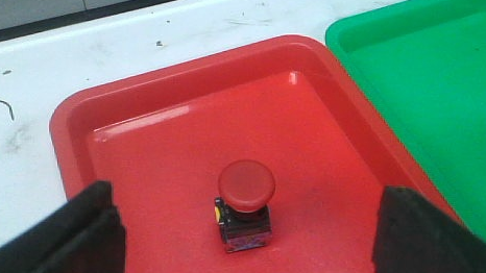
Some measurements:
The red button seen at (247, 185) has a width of 3.6 cm.
